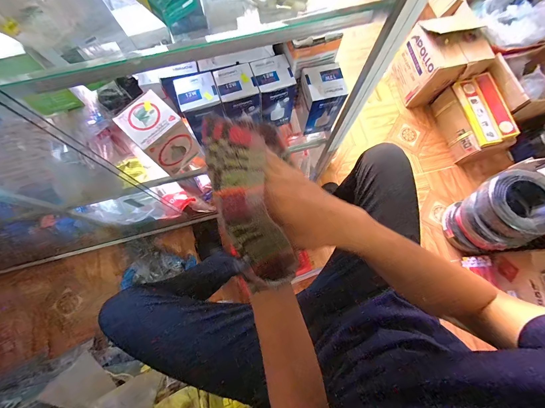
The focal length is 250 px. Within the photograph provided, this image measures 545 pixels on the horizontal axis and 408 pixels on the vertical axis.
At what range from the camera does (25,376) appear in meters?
0.830

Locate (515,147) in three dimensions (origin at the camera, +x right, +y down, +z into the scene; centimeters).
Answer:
(105.9, -24.6, 109.7)

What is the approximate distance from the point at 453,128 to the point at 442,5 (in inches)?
26.62

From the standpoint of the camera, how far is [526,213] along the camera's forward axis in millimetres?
802

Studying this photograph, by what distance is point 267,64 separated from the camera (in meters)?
0.564

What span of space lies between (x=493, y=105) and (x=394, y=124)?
37.2 centimetres

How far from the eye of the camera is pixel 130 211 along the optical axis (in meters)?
0.885

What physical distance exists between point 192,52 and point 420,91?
1.139 meters

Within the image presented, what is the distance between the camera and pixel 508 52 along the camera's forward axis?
1.066 m

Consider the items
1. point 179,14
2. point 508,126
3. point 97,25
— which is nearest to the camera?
point 179,14

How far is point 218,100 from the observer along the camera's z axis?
537 millimetres

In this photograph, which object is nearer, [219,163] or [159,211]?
[219,163]

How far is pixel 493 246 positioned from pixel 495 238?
0.276 ft

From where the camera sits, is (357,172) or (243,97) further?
(357,172)

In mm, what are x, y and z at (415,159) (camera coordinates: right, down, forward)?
(664, -207, 1163)

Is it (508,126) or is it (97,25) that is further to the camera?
(508,126)

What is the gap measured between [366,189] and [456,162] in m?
0.843

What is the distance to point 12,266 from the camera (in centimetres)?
84.2

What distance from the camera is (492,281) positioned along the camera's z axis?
965 millimetres

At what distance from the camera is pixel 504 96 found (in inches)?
40.48

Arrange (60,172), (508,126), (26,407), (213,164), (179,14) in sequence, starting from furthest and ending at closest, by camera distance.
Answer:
1. (508,126)
2. (26,407)
3. (60,172)
4. (179,14)
5. (213,164)

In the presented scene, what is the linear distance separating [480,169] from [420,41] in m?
0.616

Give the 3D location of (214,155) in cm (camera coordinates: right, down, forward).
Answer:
(-5.7, -4.9, 25.1)
